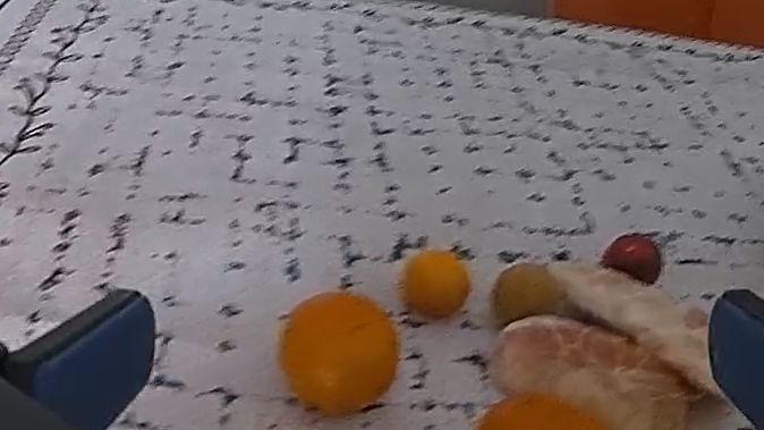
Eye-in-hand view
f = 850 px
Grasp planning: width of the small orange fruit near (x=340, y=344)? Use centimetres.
3.6 centimetres
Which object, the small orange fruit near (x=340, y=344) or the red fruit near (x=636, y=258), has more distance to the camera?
The red fruit
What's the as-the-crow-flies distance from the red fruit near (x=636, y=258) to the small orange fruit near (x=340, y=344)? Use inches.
5.5 inches
